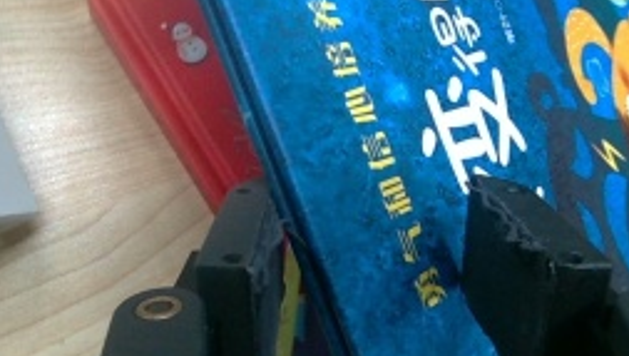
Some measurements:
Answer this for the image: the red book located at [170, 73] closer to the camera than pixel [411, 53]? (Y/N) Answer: N
